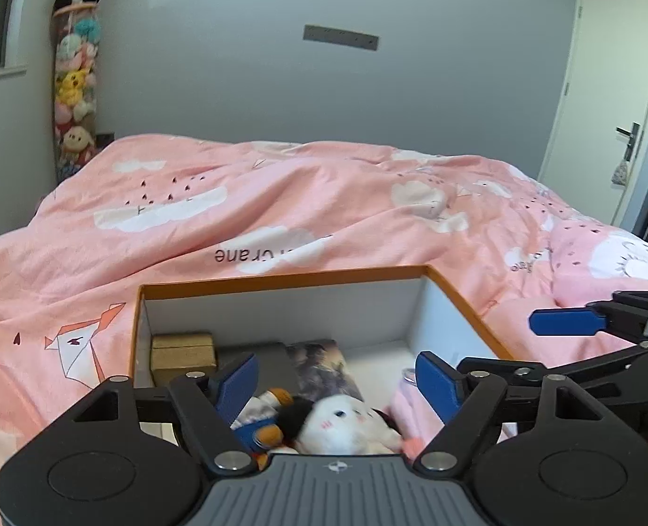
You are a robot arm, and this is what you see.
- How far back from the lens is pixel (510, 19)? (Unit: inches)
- Around 65.2 in.
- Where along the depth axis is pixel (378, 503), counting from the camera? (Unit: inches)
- Close to 1.9 in.
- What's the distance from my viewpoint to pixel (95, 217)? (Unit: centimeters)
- That's 46.3 cm.
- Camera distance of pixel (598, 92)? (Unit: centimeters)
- About 158.5 cm from the camera.
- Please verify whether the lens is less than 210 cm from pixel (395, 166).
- Yes.
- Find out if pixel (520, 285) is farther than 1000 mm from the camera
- No.
